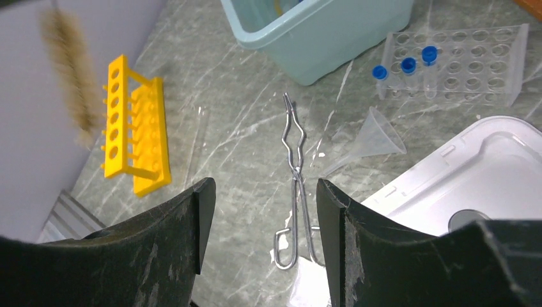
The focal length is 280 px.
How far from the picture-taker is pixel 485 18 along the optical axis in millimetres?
323

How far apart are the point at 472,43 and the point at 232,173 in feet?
1.134

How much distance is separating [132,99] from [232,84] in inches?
9.32

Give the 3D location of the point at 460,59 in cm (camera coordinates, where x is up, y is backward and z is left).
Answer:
(10.5, -31.4, -21.1)

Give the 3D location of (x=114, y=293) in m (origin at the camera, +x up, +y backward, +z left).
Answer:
(-0.031, -0.060, 0.035)

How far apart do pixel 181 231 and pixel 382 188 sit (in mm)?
262

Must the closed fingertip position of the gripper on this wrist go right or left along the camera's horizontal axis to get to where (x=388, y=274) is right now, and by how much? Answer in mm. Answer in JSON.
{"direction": "right", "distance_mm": 29}

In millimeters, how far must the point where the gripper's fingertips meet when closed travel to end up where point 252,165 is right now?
261

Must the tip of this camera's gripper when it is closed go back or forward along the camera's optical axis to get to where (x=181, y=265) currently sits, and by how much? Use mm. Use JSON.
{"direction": "back", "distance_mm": 51}

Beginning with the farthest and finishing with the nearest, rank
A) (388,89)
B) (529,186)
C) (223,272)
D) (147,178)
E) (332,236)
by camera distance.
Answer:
(147,178), (223,272), (388,89), (529,186), (332,236)

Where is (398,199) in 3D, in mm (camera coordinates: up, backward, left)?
(-51, -295, -131)

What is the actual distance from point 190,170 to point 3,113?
36.4cm

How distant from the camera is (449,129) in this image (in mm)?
306

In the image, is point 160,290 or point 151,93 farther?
point 151,93

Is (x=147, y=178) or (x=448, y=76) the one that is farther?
(x=147, y=178)

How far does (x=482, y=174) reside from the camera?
268 millimetres

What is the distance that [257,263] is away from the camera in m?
0.360

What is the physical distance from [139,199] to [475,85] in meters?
0.531

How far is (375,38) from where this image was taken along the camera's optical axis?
0.356 m

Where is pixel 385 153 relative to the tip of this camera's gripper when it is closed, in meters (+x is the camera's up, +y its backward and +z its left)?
(0.017, -0.165, -0.130)

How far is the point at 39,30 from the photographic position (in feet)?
1.650

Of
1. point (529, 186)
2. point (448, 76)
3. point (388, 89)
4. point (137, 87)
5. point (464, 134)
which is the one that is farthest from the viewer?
point (137, 87)

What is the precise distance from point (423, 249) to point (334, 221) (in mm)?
61

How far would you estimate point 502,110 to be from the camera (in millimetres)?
288

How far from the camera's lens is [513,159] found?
10.31 inches

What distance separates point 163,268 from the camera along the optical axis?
82 mm

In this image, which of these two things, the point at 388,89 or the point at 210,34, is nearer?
the point at 388,89
